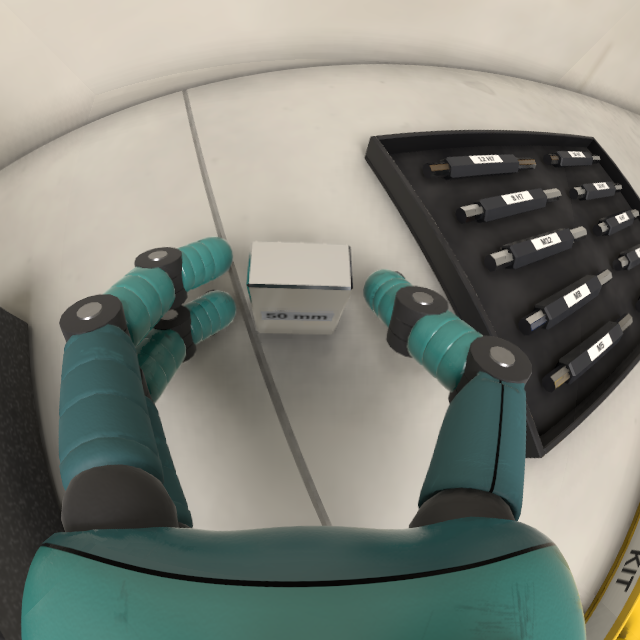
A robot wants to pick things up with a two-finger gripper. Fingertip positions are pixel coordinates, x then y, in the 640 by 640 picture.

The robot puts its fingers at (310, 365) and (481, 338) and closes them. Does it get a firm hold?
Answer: No

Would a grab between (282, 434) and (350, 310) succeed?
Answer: No

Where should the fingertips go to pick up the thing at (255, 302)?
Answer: [[204, 317], [387, 290]]

